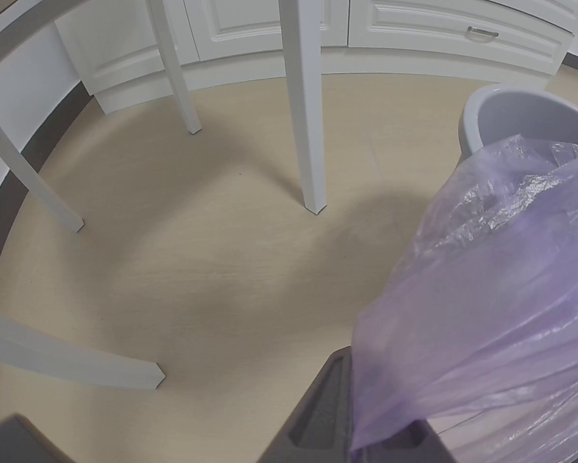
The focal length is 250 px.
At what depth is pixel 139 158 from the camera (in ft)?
1.785

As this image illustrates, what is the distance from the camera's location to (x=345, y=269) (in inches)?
12.90

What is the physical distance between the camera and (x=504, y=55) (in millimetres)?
471

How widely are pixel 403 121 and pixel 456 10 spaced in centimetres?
38.5

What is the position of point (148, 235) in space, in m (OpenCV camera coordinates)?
(-0.243, 0.008, 0.416)

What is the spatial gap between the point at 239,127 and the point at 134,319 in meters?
0.427

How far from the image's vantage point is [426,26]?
46.8 centimetres

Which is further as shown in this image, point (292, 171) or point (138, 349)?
point (292, 171)

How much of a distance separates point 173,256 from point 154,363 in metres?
0.159

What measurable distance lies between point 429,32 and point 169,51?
635 mm

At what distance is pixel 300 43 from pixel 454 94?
2.030 feet

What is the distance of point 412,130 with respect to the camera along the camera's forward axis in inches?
18.21

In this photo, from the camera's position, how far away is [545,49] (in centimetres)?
39.8

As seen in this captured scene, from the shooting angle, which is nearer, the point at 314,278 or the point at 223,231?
the point at 314,278

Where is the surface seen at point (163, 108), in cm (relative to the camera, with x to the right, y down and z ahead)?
(-37.7, -34.1, 65.9)

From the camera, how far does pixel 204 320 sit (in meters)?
0.324

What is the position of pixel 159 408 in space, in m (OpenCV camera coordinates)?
(-0.178, 0.221, 0.271)

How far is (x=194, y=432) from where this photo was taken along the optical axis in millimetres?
252

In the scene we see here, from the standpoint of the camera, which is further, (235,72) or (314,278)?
(235,72)

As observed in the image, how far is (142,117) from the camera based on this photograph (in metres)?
0.657

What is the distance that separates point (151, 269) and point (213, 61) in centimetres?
56.6

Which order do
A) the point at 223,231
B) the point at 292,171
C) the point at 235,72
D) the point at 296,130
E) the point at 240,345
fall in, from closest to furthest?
the point at 296,130, the point at 240,345, the point at 223,231, the point at 292,171, the point at 235,72

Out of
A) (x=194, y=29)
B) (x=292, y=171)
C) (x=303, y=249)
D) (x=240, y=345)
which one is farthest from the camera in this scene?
(x=194, y=29)
